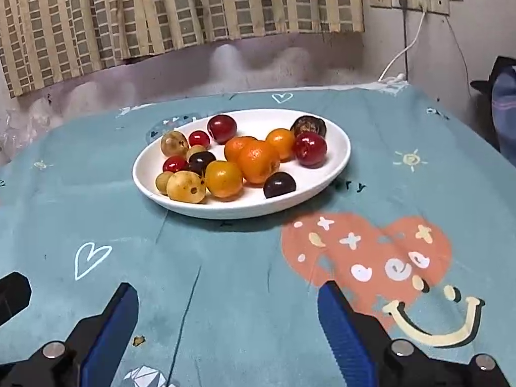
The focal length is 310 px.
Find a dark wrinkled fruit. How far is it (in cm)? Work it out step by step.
Position in the image: (280, 183)
Endpoints: (263, 188), (293, 179)
Size in pixels = sqrt((293 - 263)**2 + (188 - 179)**2) = 31 px
Actual size ~ 3.0 cm
Depth = focal length * actual size / size in pixels = 310 * 3.0 / 31 = 30.0 cm
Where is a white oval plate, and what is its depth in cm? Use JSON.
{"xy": [252, 122], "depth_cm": 45.0}
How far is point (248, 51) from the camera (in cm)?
101.2
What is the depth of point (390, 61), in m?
0.945
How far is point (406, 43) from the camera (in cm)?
89.2
